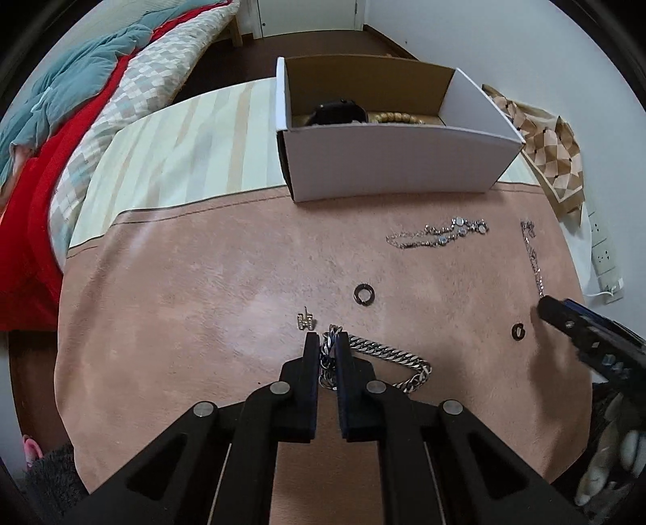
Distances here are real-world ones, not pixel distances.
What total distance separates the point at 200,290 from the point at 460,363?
0.607ft

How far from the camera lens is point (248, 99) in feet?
0.743

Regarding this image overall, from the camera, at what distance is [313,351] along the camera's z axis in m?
0.104

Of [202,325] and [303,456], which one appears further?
[202,325]

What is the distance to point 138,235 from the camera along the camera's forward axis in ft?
0.547

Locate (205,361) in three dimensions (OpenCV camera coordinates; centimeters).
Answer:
(-7.8, 5.7, 14.2)

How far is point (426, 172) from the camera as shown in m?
0.158

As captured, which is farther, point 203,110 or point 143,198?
point 203,110

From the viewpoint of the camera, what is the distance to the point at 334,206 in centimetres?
17.9

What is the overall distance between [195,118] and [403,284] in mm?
291

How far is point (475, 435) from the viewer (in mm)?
51

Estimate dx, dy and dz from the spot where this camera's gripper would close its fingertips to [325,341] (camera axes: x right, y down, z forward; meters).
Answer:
(0.000, 0.003, 0.005)

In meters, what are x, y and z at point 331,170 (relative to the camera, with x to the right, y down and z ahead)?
(0.004, -0.067, 0.150)

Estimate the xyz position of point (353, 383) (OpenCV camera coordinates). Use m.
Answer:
(0.010, 0.039, 0.083)

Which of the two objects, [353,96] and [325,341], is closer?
[325,341]

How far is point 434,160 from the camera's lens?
5.75 inches

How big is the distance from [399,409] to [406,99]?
0.888 ft

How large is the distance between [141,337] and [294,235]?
141 mm

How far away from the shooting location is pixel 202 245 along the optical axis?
168 mm

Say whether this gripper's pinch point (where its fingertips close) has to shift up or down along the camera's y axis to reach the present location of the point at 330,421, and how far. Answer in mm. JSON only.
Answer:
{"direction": "down", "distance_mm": 54}

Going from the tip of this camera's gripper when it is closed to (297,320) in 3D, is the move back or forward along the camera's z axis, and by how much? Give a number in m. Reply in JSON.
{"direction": "forward", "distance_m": 0.021}

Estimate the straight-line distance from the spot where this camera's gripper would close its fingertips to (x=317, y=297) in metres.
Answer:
0.033

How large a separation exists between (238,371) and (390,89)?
0.278 m

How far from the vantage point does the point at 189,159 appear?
0.623ft

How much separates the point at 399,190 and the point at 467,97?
13.2 cm

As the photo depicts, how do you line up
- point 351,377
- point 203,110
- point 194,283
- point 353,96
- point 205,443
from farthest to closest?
point 203,110 → point 353,96 → point 194,283 → point 351,377 → point 205,443

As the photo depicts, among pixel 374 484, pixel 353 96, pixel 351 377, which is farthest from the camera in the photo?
pixel 353 96
